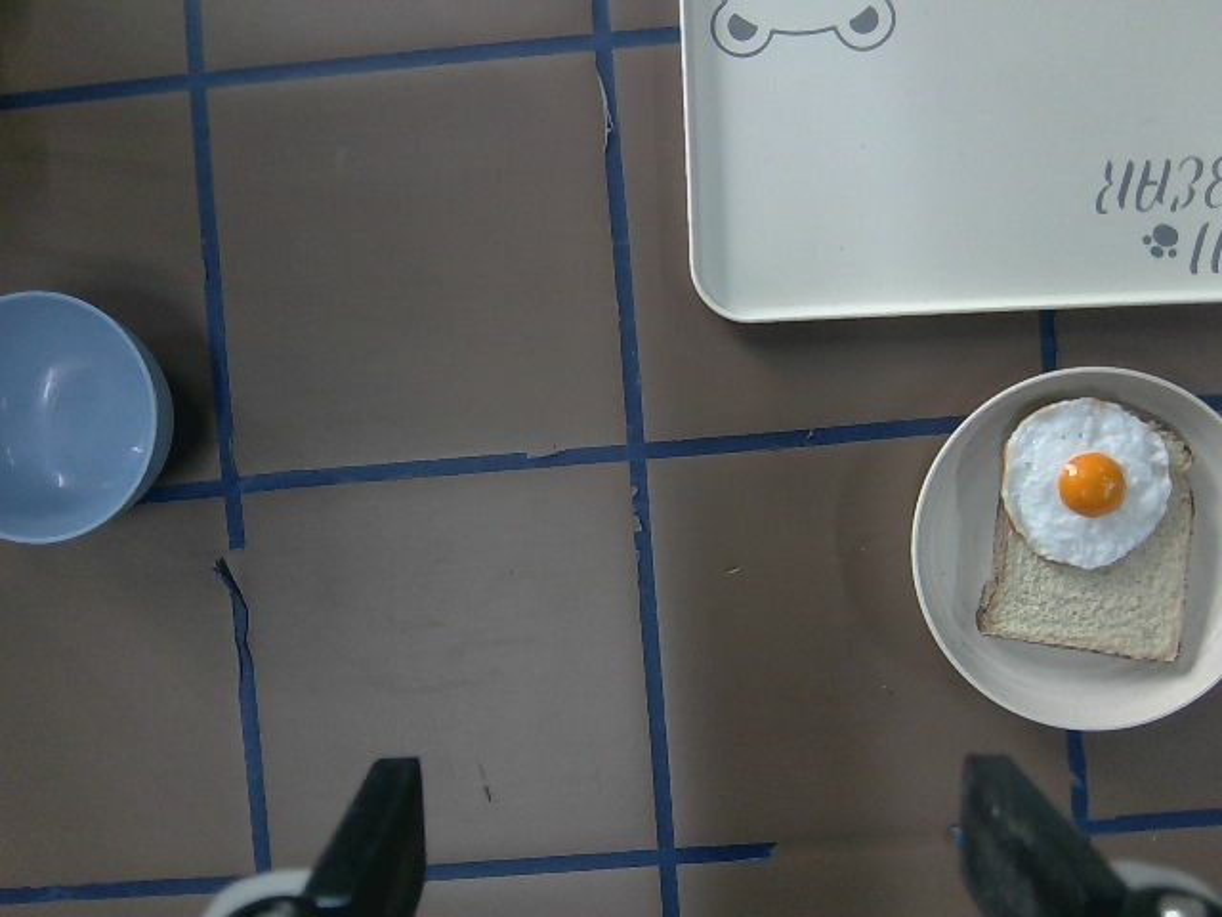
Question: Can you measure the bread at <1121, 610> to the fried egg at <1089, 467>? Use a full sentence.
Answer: The straight-line distance between the bread at <1121, 610> and the fried egg at <1089, 467> is 0.085 meters.

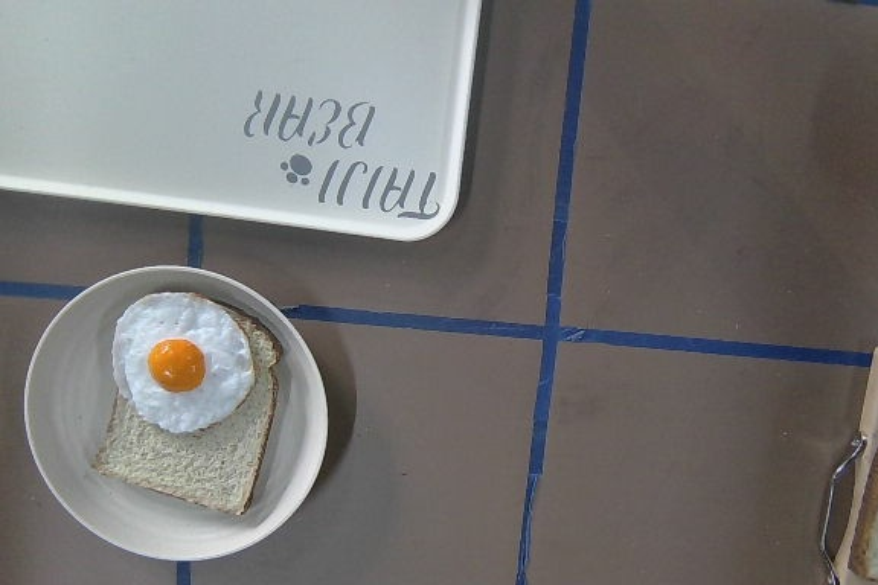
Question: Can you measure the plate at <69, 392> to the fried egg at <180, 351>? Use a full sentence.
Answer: The straight-line distance between the plate at <69, 392> and the fried egg at <180, 351> is 0.095 meters.

